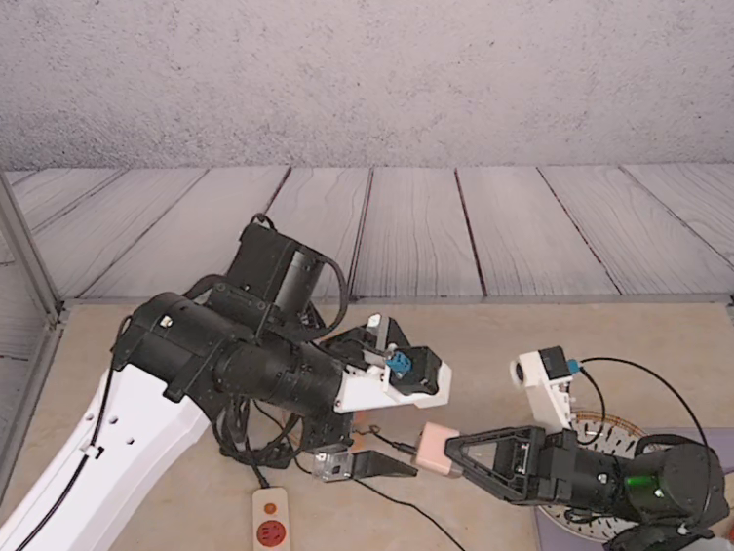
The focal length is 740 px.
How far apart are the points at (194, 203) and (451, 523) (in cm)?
60.6
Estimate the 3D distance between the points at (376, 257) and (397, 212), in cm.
9.8
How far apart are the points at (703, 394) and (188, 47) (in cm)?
88.6
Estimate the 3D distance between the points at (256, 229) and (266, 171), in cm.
57.3
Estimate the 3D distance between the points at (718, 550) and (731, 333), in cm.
68.1
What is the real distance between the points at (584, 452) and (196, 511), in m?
0.553
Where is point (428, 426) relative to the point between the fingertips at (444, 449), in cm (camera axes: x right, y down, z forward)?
-1.4, -2.0, 0.3
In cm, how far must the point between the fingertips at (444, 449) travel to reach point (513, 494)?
7.1
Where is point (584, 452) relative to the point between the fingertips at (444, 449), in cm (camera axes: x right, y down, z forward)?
12.7, 0.4, 1.0
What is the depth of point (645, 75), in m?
0.973
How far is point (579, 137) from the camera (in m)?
1.042
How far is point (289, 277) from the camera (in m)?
0.548
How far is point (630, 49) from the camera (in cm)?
94.6
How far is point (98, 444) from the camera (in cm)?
45.3
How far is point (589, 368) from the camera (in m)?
0.693
